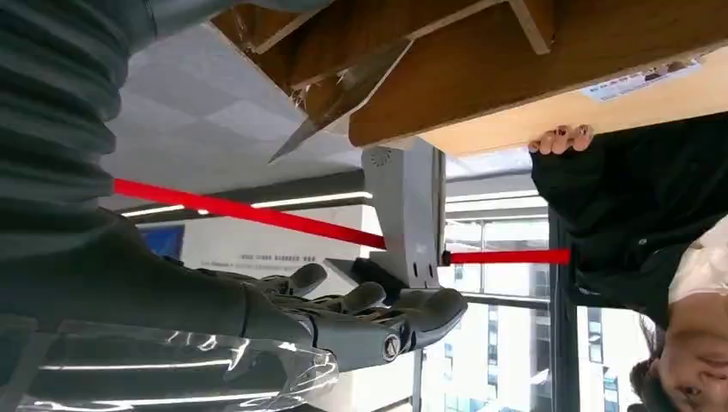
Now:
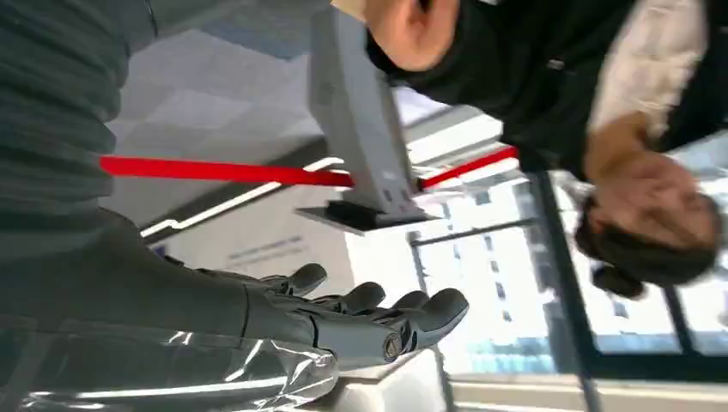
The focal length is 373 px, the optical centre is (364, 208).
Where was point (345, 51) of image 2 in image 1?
hidden
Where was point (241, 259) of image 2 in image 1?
[253, 262]
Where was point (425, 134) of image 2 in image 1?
[463, 193]
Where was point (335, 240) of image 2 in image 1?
hidden
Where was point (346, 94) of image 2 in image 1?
[401, 163]
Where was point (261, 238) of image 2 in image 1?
[276, 247]
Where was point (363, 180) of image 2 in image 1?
[395, 247]
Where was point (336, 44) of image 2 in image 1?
hidden
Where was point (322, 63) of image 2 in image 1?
hidden
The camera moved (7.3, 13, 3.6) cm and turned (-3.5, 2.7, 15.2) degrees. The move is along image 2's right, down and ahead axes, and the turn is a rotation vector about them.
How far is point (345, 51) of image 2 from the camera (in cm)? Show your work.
In image 1: hidden, so can't triangulate
Depth by eye ≈ 131.5 cm
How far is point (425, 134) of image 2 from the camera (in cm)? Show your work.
In image 1: (463, 193)
Lens distortion: small
Without the rotation = (463, 193) rotated by (3.5, -2.7, -15.2) degrees = (435, 148)
Parallax in y = 148 - 134 = 14 px
Pixels from centre = 148 - 208 = -60 px
Depth = (focal length * move down - pixels from centre * move ahead) / parallax = (373 * 13 - (-60) * 3.6) / 14 = (4849 - (-216)) / 14 = 5065 / 14 = 361.8 cm
